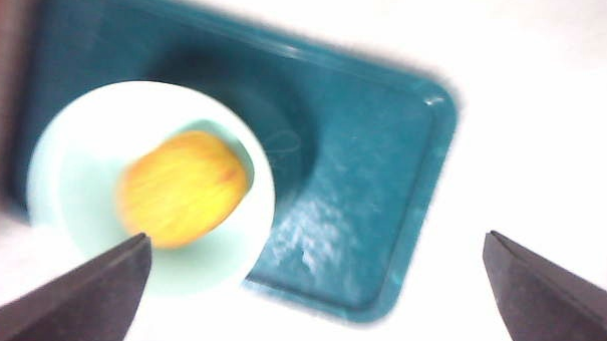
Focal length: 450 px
Q1. Going 32 cm along the direction the fingers point: short of the bowl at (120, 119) still? Return a boolean.
A1. False

Q2. Tell me the sideways distance I'd have to cover to line up with the bowl. (Unit: centimetres) Positive means right.
A2. -10.7

